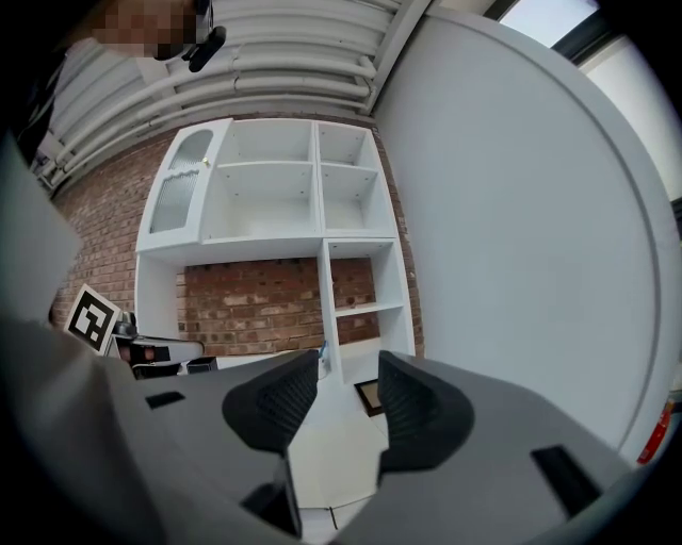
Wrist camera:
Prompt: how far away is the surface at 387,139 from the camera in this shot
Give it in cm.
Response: Approximately 103.8 cm.

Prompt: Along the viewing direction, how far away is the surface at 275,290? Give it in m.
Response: 0.730 m, roughly.

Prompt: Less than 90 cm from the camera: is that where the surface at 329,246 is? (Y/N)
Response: Y.

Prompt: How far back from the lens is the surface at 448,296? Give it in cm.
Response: The surface at 448,296 sits about 72.0 cm away.

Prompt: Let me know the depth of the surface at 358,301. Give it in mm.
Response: It's about 820 mm away.

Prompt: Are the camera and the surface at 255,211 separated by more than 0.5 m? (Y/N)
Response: Y.

